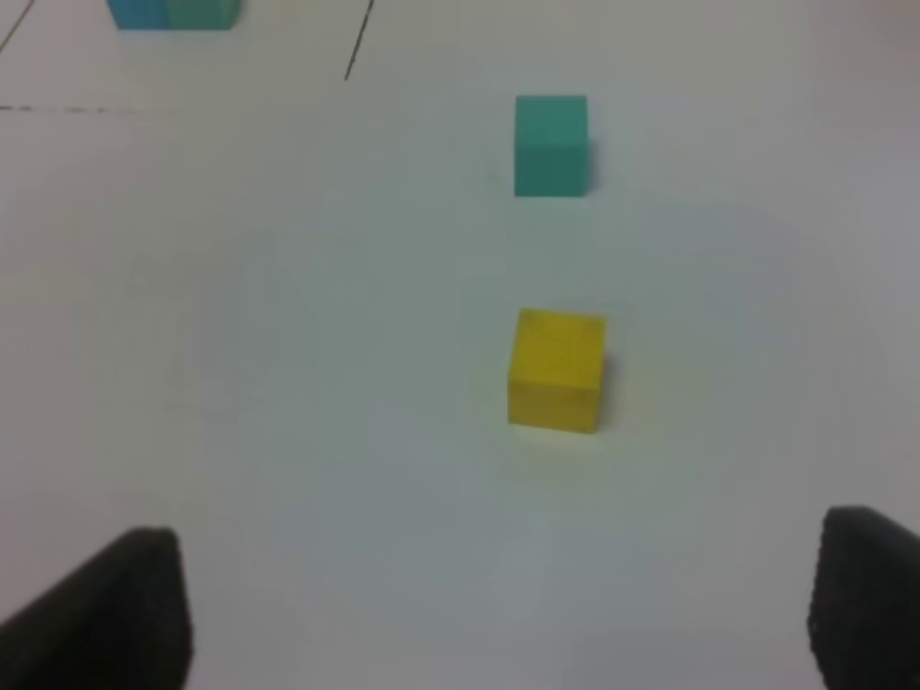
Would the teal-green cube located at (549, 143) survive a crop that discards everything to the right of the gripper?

No

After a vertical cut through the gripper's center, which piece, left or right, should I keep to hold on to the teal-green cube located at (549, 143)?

Right

